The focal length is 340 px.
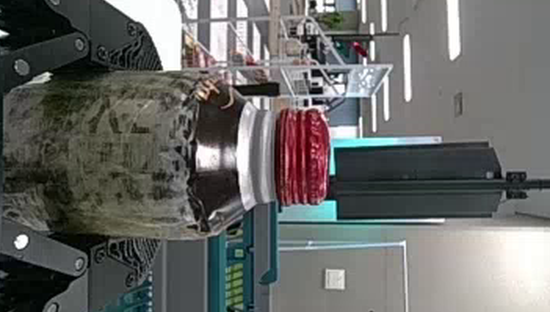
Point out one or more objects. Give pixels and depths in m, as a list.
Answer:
- red cap (304,157): 0.134 m
- red-capped bottle (115,151): 0.118 m

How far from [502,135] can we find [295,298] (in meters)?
2.342

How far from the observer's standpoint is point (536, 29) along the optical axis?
2618 millimetres

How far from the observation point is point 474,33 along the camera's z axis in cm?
357.4

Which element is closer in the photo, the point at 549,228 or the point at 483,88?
the point at 549,228

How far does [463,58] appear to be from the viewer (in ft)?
12.357

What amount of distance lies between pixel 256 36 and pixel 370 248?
14.053ft

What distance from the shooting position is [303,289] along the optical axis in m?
2.251

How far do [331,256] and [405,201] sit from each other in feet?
2.949

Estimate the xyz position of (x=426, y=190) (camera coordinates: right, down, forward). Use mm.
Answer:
(649, 147, 1423)

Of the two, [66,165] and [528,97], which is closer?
[66,165]

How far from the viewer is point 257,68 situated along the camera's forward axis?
170.0 cm

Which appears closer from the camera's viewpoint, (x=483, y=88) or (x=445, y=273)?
(x=445, y=273)

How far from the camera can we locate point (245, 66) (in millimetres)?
1715

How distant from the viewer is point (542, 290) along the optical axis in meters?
1.987

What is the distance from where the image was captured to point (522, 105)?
2716 mm

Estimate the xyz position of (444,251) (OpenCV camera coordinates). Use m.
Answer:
(1.070, 0.605, 2.099)

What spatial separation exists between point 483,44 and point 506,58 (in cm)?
47.6
